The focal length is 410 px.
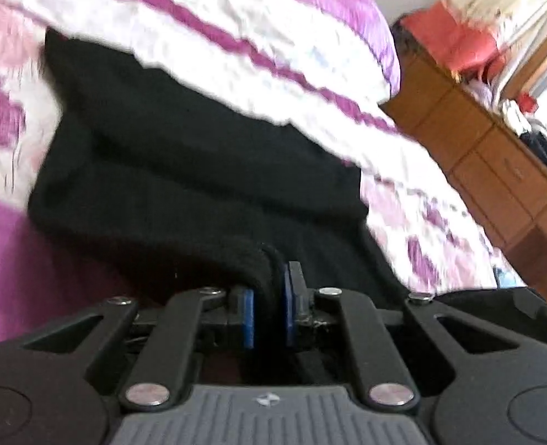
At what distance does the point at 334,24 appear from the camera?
41.70 inches

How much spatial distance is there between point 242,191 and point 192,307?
0.293m

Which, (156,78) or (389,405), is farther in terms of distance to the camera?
(156,78)

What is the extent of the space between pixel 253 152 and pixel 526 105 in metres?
2.251

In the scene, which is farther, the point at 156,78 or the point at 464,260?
the point at 464,260

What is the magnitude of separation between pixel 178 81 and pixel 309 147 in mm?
213

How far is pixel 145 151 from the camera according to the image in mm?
322

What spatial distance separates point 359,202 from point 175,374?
17.85 inches

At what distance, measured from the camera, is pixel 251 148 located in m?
0.462

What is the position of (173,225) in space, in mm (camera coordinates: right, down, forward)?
(-74, 3, 302)

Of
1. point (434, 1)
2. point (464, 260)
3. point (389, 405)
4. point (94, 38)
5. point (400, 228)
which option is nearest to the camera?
point (389, 405)

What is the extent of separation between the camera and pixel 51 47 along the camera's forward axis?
1.068ft

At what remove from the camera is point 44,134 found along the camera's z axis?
27.5cm

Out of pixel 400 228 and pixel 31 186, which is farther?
pixel 400 228

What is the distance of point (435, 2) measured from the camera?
7.920 feet

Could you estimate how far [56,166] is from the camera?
252mm

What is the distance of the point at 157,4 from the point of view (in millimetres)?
648

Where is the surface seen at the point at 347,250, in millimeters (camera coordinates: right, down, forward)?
(81, 32, 451)

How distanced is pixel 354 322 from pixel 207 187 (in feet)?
0.940

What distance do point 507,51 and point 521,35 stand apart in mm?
148

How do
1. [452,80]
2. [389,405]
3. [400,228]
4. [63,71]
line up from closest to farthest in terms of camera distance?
[389,405]
[63,71]
[400,228]
[452,80]

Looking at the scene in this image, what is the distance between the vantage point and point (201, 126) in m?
0.418

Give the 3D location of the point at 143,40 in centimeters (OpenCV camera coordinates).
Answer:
(-17.7, -24.3, 49.8)
